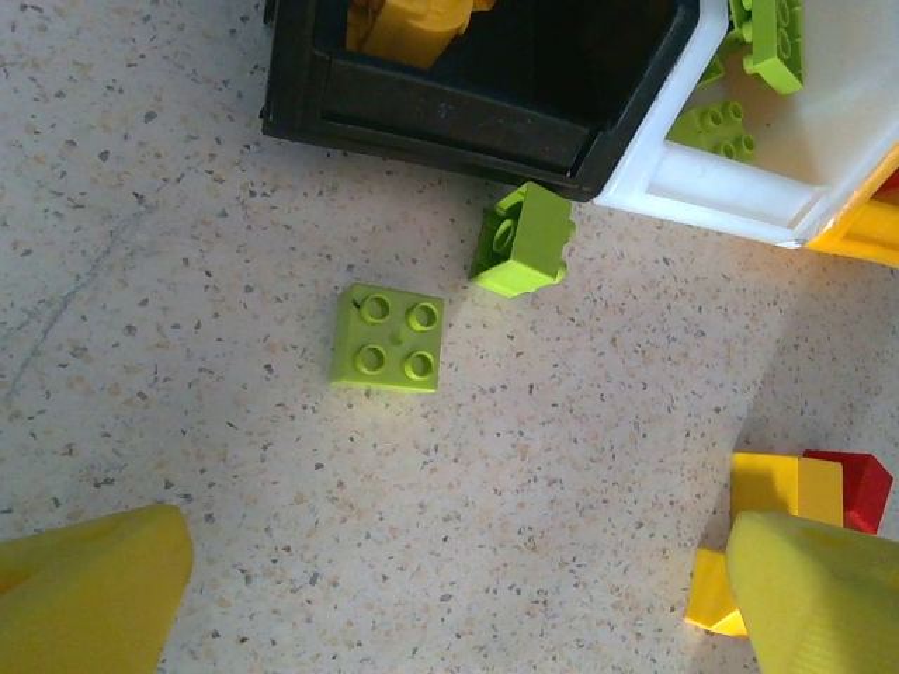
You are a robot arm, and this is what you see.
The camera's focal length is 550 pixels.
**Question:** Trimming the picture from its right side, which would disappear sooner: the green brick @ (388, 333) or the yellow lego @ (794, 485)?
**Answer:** The yellow lego

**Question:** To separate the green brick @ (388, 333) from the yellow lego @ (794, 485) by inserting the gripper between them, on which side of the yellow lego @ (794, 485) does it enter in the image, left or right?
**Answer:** Left

